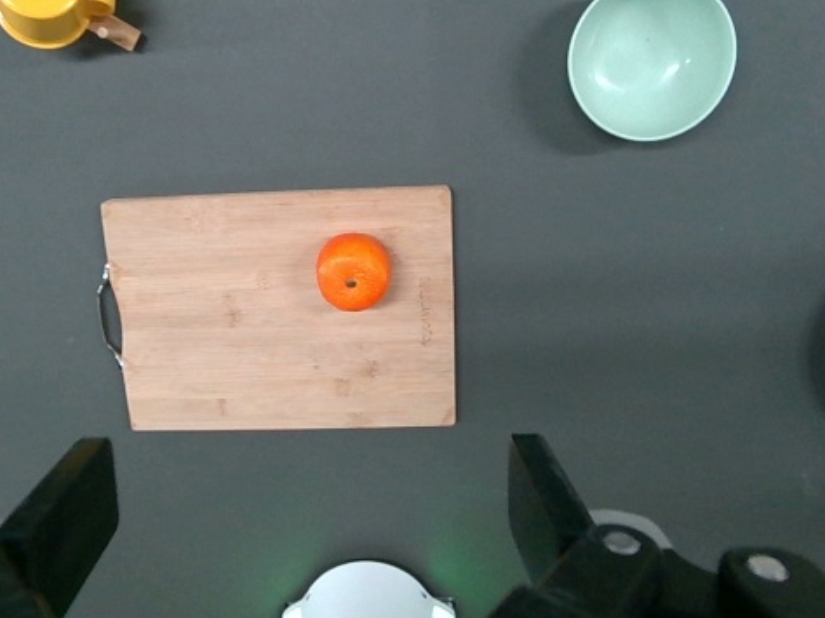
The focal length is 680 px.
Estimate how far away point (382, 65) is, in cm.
61.2
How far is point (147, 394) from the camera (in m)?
0.682
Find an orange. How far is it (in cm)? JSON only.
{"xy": [354, 261], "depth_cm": 58.0}
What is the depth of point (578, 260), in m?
0.640
